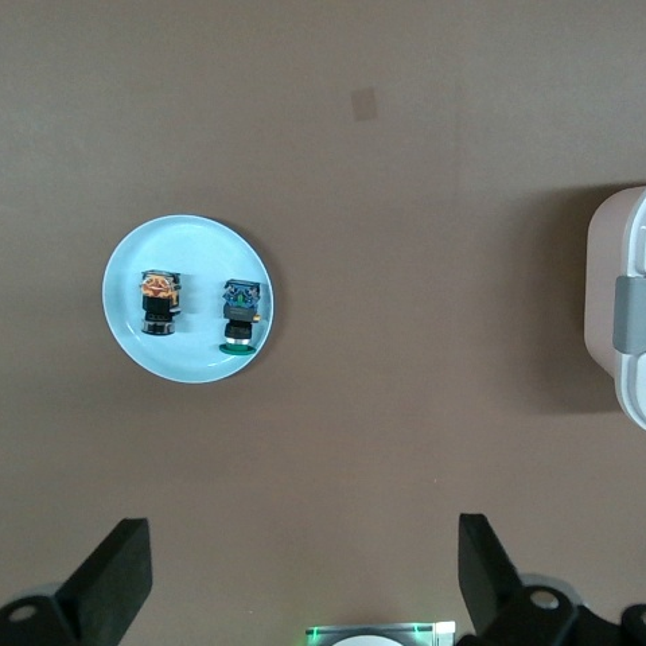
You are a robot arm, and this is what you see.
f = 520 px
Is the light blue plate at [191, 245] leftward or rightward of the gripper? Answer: That's left.
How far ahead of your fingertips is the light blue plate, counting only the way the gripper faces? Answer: 40.7cm in the pointing direction.
